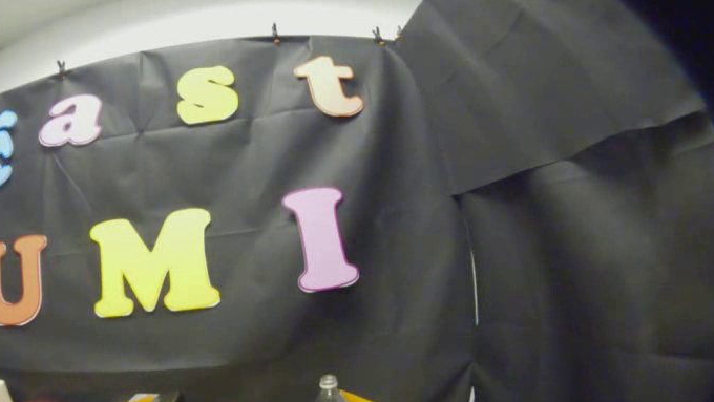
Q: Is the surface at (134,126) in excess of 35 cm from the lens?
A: yes
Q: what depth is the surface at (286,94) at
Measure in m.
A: Looks like 1.000 m.
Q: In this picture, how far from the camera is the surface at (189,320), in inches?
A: Roughly 28.6 in.
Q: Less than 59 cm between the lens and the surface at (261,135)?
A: no
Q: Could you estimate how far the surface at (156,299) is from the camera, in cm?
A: Estimated at 71.8 cm.
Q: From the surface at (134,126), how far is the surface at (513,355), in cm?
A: Looks like 130.5 cm.
